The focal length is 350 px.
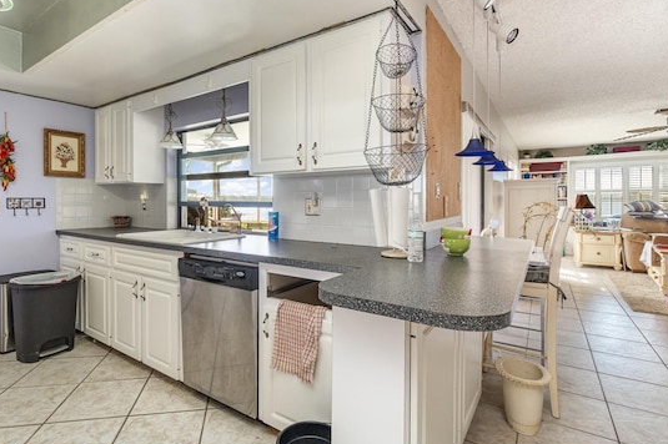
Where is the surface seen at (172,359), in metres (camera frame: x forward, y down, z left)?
(2.22, 0.88, 1.03)

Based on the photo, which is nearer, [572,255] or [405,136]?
[405,136]

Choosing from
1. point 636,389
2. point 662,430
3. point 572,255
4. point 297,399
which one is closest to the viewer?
point 297,399

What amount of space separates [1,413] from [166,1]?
2.47 m

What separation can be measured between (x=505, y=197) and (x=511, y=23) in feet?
12.8

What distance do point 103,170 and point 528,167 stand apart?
346 inches

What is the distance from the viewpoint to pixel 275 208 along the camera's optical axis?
258 cm

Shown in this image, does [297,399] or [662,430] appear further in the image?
[662,430]

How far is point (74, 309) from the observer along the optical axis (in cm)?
275

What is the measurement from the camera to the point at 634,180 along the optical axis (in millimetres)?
7785

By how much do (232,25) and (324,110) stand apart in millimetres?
708

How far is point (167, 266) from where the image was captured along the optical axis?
2.20m

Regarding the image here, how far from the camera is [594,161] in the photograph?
8.05 meters

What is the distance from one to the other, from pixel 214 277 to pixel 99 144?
2551 mm

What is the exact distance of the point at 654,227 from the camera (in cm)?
660

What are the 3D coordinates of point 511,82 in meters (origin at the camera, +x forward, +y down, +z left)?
(3.87, -1.51, -1.90)

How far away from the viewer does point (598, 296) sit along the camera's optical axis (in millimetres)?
4829

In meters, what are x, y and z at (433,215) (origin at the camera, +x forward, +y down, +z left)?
(2.23, -0.05, -0.61)

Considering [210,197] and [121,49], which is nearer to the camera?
[121,49]

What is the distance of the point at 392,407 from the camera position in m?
1.09

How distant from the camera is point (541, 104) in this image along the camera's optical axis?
187 inches

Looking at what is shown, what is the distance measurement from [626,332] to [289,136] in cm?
363

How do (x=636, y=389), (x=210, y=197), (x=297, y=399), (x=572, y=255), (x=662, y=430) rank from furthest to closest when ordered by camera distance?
(x=572, y=255)
(x=210, y=197)
(x=636, y=389)
(x=662, y=430)
(x=297, y=399)
